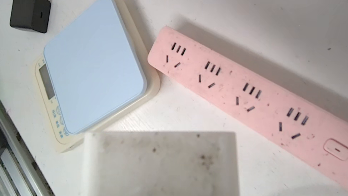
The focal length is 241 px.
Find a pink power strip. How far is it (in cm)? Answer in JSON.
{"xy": [270, 100], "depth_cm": 21.7}
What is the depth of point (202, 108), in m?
0.271
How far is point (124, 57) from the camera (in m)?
0.275
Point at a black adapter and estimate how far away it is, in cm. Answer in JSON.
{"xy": [30, 14], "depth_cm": 35.3}
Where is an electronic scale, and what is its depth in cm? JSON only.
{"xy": [92, 67], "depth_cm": 29.3}
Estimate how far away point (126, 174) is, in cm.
7.7
